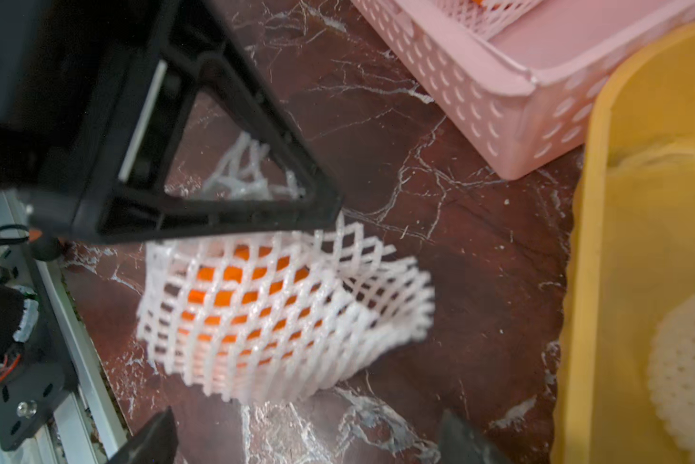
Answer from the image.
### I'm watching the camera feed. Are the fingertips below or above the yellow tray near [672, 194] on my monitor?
Below

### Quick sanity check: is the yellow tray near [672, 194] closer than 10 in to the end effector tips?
Yes

